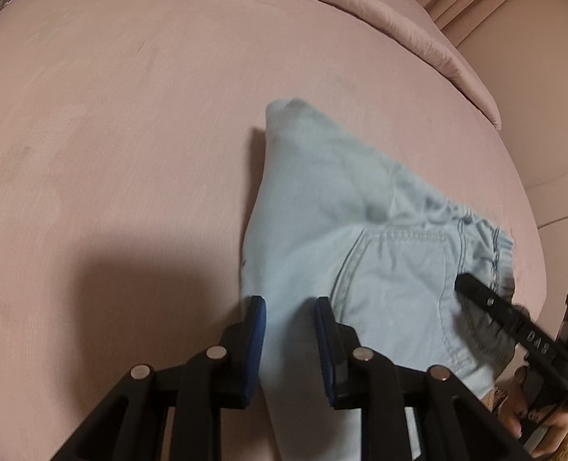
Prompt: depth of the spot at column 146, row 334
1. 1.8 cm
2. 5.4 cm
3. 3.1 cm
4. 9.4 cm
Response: 4. 9.4 cm

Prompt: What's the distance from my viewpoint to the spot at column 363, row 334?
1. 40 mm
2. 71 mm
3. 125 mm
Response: 3. 125 mm

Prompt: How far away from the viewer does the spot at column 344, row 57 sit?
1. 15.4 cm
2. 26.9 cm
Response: 2. 26.9 cm

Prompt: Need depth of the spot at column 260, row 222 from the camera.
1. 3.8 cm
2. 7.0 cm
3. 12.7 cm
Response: 3. 12.7 cm

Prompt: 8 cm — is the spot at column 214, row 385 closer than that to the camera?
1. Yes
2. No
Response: 1. Yes

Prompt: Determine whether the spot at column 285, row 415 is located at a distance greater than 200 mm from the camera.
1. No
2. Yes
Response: 1. No

